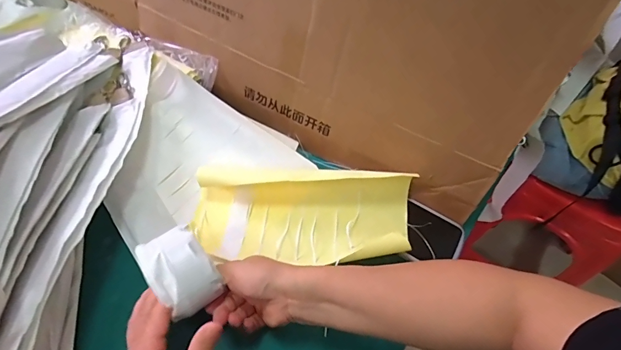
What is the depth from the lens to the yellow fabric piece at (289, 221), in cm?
46.0
